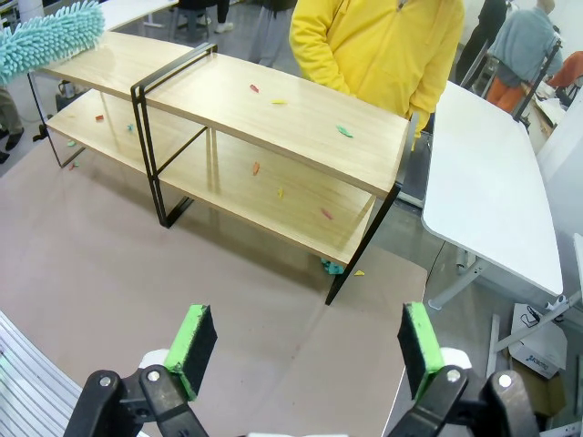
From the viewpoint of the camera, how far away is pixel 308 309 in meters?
0.632

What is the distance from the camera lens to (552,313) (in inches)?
42.26

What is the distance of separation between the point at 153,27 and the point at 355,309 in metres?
3.390

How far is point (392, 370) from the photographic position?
561 mm

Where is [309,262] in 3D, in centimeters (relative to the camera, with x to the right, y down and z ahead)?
(2.9, 8.0, 70.5)

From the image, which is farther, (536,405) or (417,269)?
(536,405)

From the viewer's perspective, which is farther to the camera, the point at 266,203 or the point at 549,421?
the point at 549,421

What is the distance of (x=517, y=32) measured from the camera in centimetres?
182.8

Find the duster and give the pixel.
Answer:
(46, 41)

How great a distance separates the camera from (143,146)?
53.8 cm

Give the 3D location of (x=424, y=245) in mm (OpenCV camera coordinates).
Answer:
(722, 112, 1755)

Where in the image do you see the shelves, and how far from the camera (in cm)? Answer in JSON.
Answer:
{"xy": [301, 119], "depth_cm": 46.4}

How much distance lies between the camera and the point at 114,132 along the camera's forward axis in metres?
0.686

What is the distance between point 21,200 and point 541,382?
245.5cm

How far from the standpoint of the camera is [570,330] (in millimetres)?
1534

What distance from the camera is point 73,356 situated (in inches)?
19.20

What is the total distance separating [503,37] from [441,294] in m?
2.204

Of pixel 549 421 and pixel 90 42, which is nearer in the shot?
pixel 90 42

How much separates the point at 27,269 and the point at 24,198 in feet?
0.848
